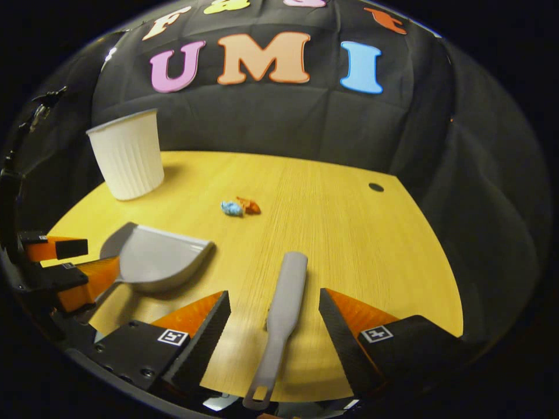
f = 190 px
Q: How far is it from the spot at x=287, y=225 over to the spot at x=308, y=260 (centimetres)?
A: 10.2
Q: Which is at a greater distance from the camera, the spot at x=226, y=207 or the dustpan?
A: spot at x=226, y=207
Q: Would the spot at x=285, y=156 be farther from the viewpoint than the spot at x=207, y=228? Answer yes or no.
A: yes
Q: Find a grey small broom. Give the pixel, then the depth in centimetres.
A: x=282, y=302, 18.8cm
